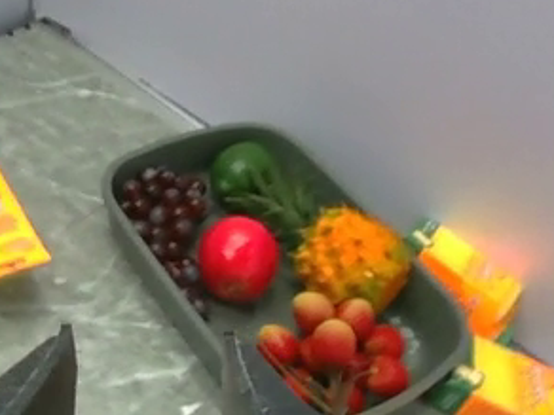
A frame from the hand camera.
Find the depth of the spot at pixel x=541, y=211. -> 75.7 centimetres
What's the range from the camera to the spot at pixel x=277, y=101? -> 86.5 centimetres
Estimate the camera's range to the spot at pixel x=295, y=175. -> 83.1 centimetres
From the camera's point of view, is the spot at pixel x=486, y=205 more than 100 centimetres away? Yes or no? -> no
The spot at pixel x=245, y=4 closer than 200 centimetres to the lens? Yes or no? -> yes
